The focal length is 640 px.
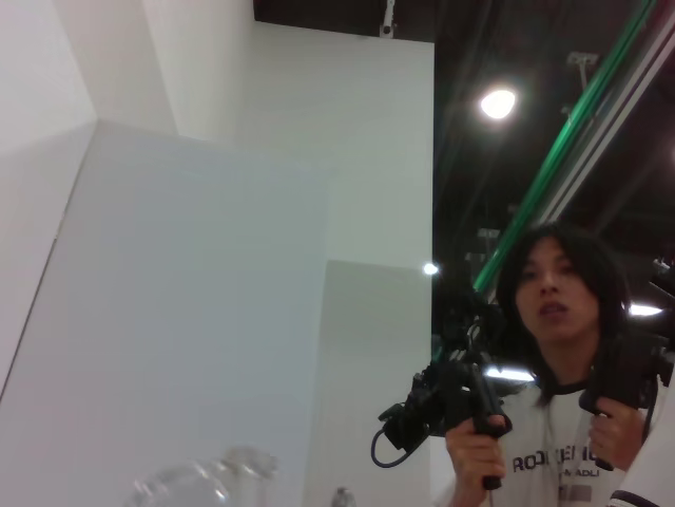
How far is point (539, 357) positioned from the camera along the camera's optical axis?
3.656 feet

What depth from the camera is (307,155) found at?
236.3cm

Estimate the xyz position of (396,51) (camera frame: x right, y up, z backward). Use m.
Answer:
(0.268, 0.845, -2.652)

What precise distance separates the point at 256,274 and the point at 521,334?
507 mm

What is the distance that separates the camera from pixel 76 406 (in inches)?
32.48

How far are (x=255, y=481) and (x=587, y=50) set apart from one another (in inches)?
131.21

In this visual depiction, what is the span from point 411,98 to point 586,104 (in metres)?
1.021

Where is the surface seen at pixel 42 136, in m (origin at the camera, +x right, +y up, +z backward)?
(-0.385, 0.161, -0.867)

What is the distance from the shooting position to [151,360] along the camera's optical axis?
86.9 centimetres

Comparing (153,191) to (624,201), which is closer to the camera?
(153,191)

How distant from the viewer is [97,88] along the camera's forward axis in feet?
3.441

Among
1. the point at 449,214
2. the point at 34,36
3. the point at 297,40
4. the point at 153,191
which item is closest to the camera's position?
the point at 34,36

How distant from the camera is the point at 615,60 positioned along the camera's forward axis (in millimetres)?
2804

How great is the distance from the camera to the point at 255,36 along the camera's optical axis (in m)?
2.630

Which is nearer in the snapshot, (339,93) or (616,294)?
(616,294)

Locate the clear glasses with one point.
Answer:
(201, 481)

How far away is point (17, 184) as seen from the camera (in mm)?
809

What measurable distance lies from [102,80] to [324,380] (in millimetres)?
1216
